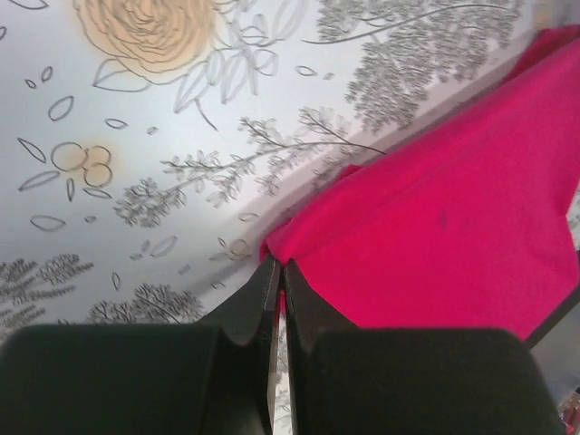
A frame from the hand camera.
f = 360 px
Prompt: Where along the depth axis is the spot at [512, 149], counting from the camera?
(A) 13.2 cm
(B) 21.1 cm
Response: B

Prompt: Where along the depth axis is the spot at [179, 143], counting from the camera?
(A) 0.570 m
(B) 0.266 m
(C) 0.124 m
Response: C

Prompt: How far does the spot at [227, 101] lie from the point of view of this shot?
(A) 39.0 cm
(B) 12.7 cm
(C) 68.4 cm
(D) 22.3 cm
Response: B

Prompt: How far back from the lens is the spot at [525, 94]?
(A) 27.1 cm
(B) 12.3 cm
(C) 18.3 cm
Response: C

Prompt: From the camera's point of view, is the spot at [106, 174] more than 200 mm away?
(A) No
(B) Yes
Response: A

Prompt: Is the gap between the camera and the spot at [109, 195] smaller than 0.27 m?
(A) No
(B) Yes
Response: B

